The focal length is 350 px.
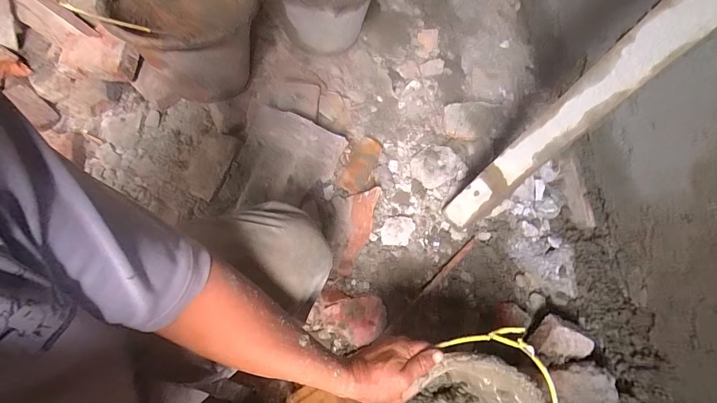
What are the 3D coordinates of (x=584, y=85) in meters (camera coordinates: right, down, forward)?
(0.272, -0.139, 0.424)

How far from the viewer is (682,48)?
34.2 centimetres

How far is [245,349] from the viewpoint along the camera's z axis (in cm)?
35.2

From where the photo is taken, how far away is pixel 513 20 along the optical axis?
88.1 cm

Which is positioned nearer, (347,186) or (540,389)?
(540,389)

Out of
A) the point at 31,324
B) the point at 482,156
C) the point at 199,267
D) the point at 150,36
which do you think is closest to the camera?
the point at 31,324

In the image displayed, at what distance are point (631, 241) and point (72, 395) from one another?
2.667 ft

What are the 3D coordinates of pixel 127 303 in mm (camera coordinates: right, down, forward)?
(-177, 78, 270)

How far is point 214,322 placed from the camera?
0.335 meters

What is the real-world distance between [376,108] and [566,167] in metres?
0.446

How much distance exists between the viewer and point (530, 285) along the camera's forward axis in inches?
27.91

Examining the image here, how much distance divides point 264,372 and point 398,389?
0.541 feet

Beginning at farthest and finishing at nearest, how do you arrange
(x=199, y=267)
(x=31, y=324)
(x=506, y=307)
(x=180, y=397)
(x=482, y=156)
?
(x=482, y=156) → (x=506, y=307) → (x=180, y=397) → (x=199, y=267) → (x=31, y=324)

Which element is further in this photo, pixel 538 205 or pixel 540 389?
pixel 538 205

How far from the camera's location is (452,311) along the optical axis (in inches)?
27.05

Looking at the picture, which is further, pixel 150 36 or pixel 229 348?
pixel 150 36

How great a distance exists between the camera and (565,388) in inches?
22.61

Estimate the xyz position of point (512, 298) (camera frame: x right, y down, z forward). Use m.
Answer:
(0.302, 0.190, 0.691)

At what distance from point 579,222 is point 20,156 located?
86.2cm

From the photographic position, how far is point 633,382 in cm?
59.3

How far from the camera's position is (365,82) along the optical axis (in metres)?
0.800

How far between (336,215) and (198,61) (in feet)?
1.215

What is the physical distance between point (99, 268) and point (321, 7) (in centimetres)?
57.8
